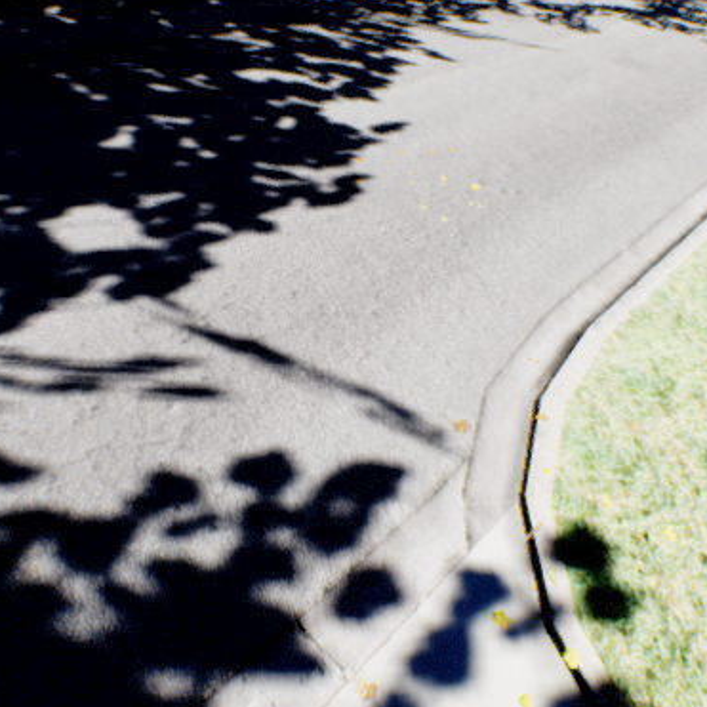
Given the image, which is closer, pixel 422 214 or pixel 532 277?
pixel 532 277

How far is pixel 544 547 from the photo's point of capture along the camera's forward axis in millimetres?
3846

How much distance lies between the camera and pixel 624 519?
162 inches

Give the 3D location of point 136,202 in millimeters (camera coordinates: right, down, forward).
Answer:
(-2105, -1461, 5588)

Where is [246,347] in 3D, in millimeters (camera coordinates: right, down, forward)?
(-825, -59, 4573)

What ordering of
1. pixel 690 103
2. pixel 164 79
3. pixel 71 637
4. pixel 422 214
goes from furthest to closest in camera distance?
pixel 690 103 → pixel 164 79 → pixel 422 214 → pixel 71 637

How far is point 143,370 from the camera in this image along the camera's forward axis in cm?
423

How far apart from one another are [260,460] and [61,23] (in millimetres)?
8127

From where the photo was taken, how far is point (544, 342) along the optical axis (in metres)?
5.34

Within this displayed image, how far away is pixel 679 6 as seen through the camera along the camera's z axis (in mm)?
15747

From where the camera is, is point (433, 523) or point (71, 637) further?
point (433, 523)

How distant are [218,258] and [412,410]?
217 centimetres

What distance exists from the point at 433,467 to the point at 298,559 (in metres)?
1.12

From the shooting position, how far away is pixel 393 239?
6.00m

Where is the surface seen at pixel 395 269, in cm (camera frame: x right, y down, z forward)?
(36, -80, 566)

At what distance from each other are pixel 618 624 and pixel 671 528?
0.84 m

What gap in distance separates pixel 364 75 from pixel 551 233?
4173 mm

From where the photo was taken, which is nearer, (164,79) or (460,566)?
(460,566)

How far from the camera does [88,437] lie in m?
3.78

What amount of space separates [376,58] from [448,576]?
840 cm

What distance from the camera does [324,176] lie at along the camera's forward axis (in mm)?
6605

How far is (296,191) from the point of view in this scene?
627 centimetres

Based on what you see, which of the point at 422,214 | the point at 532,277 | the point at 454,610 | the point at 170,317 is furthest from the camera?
the point at 422,214
